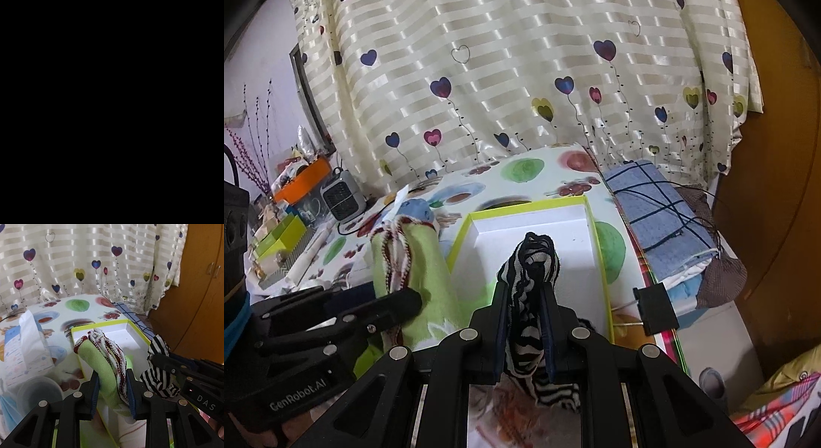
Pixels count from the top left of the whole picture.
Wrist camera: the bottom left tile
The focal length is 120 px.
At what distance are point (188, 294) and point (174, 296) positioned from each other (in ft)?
0.418

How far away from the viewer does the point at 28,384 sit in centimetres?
11.3

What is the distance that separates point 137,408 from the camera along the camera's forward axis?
0.214 feet

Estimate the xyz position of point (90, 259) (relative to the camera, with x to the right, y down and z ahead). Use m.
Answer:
(-0.103, -0.370, 0.470)

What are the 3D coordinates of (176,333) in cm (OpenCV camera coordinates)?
(53.5, -2.5, 86.1)

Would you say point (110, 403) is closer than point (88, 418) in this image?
No

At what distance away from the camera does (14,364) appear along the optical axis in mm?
118

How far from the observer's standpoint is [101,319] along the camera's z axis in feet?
1.134

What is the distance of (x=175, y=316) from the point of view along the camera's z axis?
82.8cm

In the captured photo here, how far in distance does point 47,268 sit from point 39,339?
1.512 ft

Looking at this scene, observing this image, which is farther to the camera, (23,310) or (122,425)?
(23,310)

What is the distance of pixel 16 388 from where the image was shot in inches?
4.20

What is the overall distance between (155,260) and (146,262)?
8.4cm

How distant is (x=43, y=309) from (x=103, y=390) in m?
0.374

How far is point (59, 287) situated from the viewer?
497 mm

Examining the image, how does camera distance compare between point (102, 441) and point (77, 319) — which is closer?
point (102, 441)

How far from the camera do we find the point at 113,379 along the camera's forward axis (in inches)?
4.01
